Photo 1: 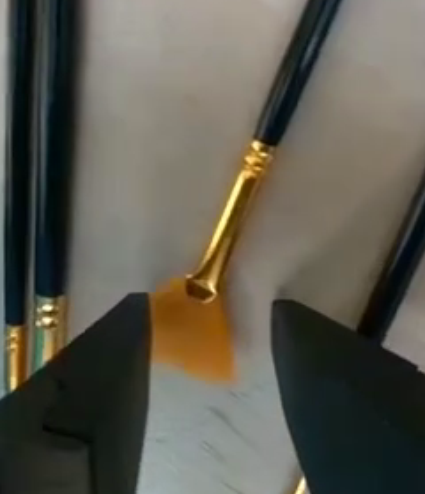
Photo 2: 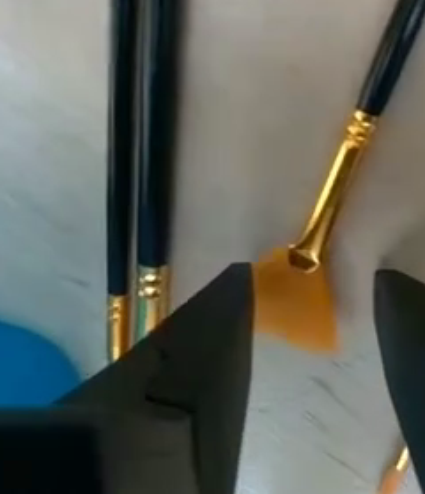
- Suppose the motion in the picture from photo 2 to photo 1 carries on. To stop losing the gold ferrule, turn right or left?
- left
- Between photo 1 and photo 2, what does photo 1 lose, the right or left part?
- left
